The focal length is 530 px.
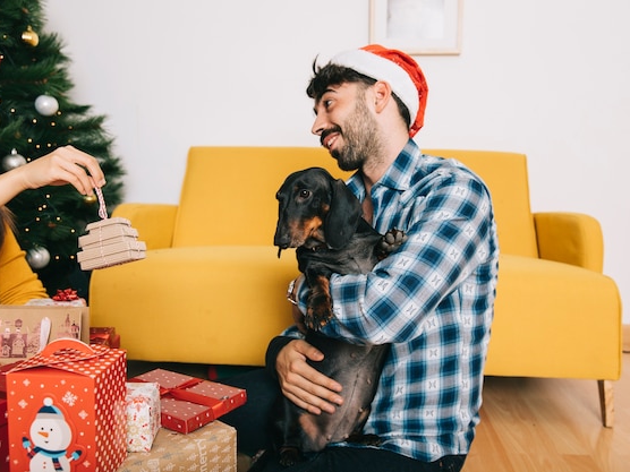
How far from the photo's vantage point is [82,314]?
1.11 metres

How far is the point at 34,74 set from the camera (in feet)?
8.00

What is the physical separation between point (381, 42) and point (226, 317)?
1711 mm

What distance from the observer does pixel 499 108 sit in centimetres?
284

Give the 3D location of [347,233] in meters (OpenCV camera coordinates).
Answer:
(0.07, 0.00, 1.14)

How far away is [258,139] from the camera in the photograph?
9.66ft

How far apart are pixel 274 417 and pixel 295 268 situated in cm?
74

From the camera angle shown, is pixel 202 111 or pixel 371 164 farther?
pixel 202 111

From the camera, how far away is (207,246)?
7.80 feet

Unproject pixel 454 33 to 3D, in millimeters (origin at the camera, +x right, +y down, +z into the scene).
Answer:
(741, -1074, 2792)

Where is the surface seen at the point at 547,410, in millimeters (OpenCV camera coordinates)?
(891, 668, 2012)

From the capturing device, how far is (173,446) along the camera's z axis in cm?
102

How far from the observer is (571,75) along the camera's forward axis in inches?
110

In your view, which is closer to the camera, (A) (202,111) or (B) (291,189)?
(B) (291,189)

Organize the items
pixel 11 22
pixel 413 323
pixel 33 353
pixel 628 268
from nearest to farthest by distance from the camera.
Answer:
pixel 413 323 → pixel 33 353 → pixel 11 22 → pixel 628 268

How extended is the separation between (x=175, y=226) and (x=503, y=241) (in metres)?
1.57

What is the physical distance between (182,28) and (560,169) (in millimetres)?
2200

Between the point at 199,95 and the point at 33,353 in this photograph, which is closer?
the point at 33,353

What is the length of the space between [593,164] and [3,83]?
2973 millimetres

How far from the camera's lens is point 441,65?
9.27ft

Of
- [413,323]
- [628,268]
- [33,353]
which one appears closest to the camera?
[413,323]

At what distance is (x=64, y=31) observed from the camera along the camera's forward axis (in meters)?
2.96

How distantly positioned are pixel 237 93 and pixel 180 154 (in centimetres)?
47
